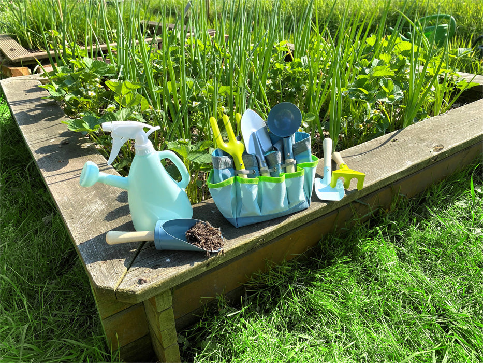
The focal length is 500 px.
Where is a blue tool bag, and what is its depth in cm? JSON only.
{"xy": [262, 187], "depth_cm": 96.8}
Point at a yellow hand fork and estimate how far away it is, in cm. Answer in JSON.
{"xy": [231, 143], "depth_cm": 94.4}
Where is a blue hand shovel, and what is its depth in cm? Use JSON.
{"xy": [160, 236], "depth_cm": 89.4}
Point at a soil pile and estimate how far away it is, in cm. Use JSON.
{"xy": [205, 237], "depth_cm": 90.9}
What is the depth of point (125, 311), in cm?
95.7
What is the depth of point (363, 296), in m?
1.094
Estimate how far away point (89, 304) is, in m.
1.141
